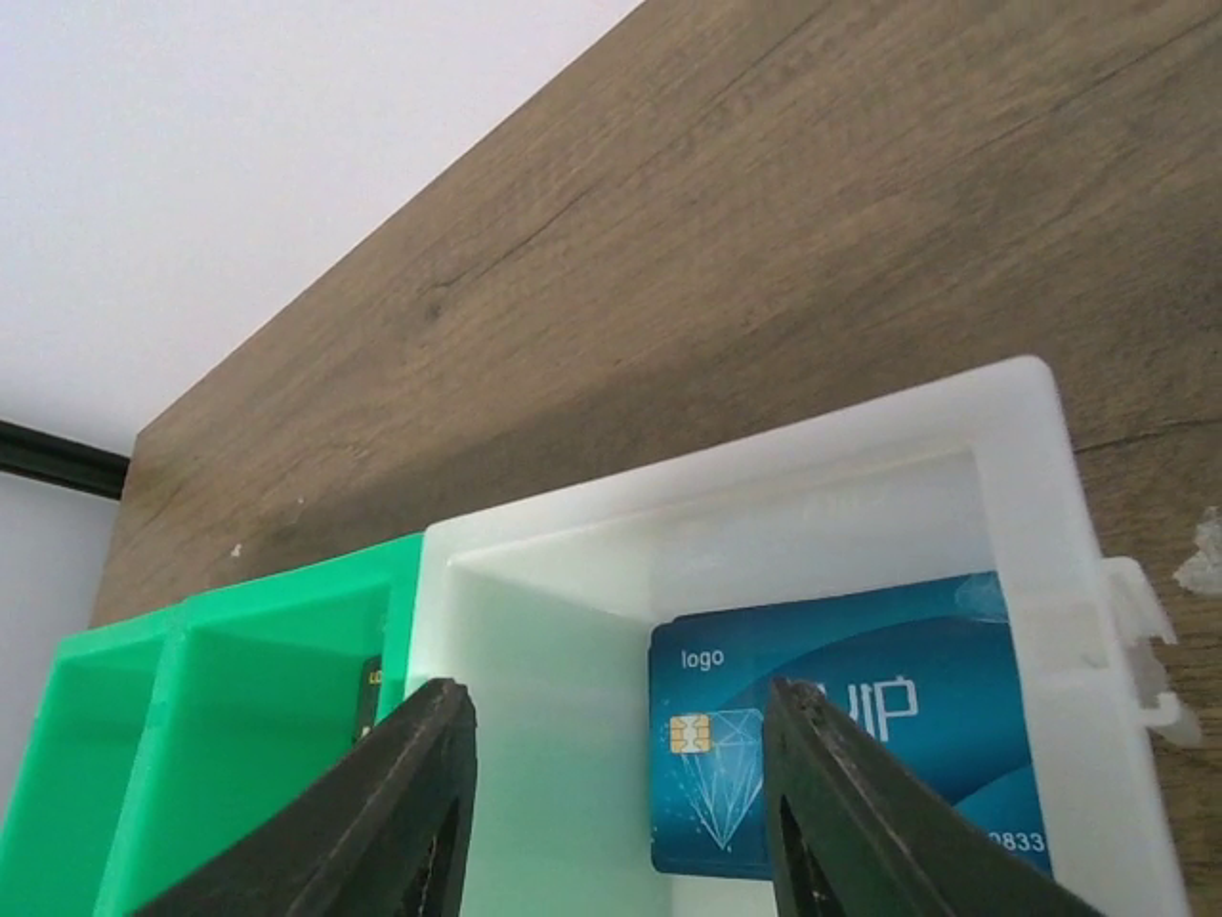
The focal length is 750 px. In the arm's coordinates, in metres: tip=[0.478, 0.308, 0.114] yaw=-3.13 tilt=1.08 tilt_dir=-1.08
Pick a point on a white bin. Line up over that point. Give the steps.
White bin: pixel (944, 478)
Spot straight below the gripper: (904, 770)
Error right in the picture: about 0.037 m
Error up in the picture: about 0.034 m
Picture right, in the arm's axes = (cos(yaw), sin(yaw)) = (cos(-3.13), sin(-3.13)) = (-1.000, -0.012)
Picture up, in the arm's axes = (-sin(yaw), cos(yaw)) = (0.012, -1.000)
Move = error right * picture right + error up * picture up = 0.037 * (-1.000, -0.012) + 0.034 * (0.012, -1.000) = (-0.037, -0.034) m
Target = tip + move = (0.478, 0.308) + (-0.037, -0.034) = (0.441, 0.274) m
Length of the move = sqrt((-0.037)^2 + (-0.034)^2) = 0.050 m
Already lined up (within 0.02 m)? 0.050 >= 0.02, so no
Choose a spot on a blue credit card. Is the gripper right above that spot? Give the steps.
Blue credit card: pixel (913, 660)
Spot straight below the gripper: (904, 770)
Error right in the picture: about 0.013 m
Error up in the picture: about 0.019 m
Picture right, in the arm's axes = (cos(yaw), sin(yaw)) = (cos(-3.13), sin(-3.13)) = (-1.000, -0.012)
Picture up, in the arm's axes = (-sin(yaw), cos(yaw)) = (0.012, -1.000)
Move = error right * picture right + error up * picture up = 0.013 * (-1.000, -0.012) + 0.019 * (0.012, -1.000) = (-0.013, -0.019) m
Target = tip + move = (0.478, 0.308) + (-0.013, -0.019) = (0.465, 0.289) m
Length of the move = sqrt((-0.013)^2 + (-0.019)^2) = 0.023 m
Lined up (within 0.02 m)? 0.023 >= 0.02, so no
